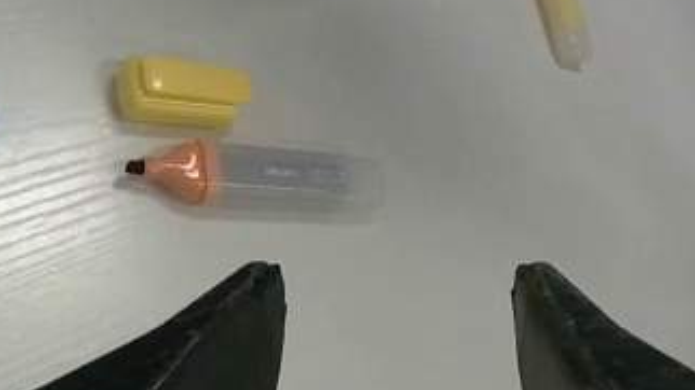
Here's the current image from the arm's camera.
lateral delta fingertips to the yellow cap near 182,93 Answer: left 7.9 cm
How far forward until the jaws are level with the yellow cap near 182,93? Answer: 12.7 cm
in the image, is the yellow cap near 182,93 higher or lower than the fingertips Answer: higher
